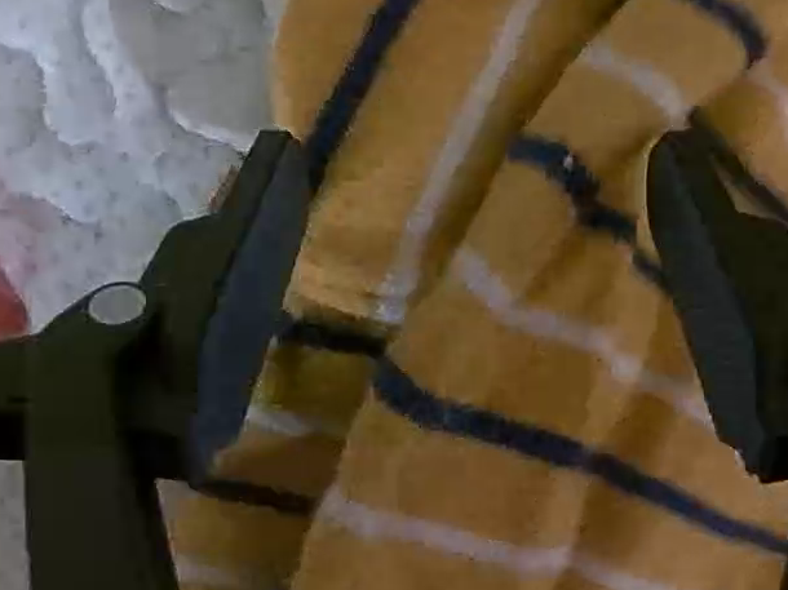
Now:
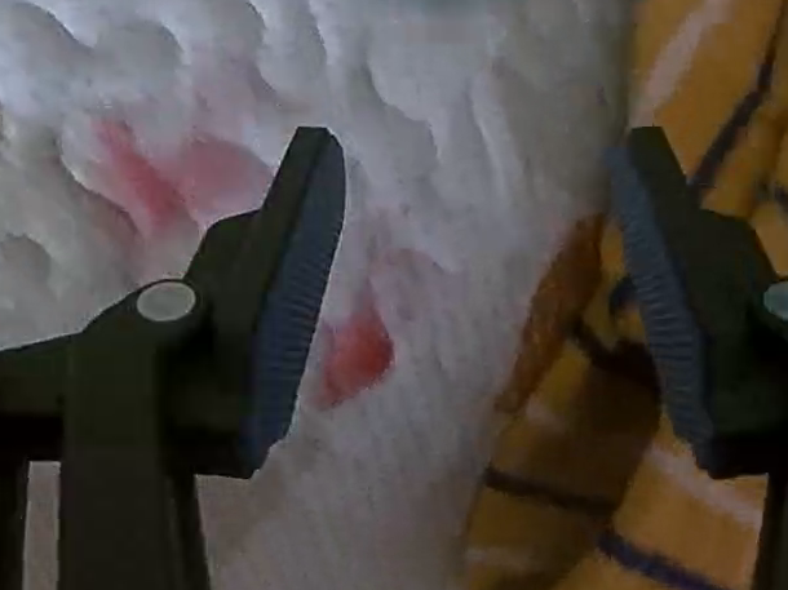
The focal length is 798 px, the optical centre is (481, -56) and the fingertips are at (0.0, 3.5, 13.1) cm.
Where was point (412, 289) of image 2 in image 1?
[37, 241]
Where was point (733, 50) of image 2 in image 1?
out of view
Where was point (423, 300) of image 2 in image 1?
[50, 252]
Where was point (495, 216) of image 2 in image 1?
[122, 150]
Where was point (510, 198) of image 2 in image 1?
[139, 128]
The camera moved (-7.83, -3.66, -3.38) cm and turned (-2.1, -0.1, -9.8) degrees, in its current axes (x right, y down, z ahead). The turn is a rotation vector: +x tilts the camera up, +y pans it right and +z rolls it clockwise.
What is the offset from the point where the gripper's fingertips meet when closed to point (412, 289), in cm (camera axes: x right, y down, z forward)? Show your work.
In image 1: (37, 241)
Lens distortion: too large to triangulate
Depth by eye ~ 16.6 cm
Right of the camera ~ -1.5 cm
Down from the camera ~ 7.7 cm
Offset = (right, down, depth) - fingertips = (-1.5, 7.7, 16.6) - (0.0, 3.5, 13.1) = (-1.5, 4.2, 3.5) cm
If I closed now, would that point be between the fingertips? no
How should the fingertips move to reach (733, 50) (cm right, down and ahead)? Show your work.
In image 1: out of view, so can't triangulate
Depth by eye ~ 20.4 cm
Right of the camera ~ 6.7 cm
Down from the camera ~ 2.9 cm
Offset = (right, down, depth) - fingertips = (6.7, 2.9, 20.4) - (0.0, 3.5, 13.1) = (6.7, -0.6, 7.3) cm
If I closed now, would that point be between the fingertips? no
